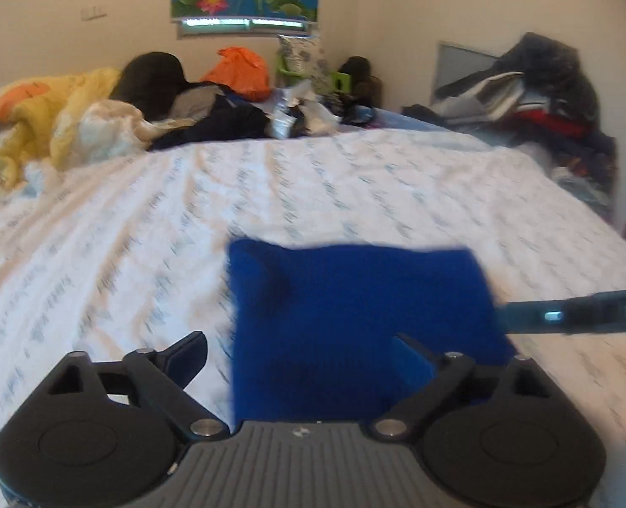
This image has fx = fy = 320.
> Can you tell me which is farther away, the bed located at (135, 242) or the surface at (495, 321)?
The bed located at (135, 242)
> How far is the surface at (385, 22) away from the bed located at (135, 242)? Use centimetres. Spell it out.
Three hundred two centimetres
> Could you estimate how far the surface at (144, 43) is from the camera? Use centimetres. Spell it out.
One hundred fifty-two centimetres
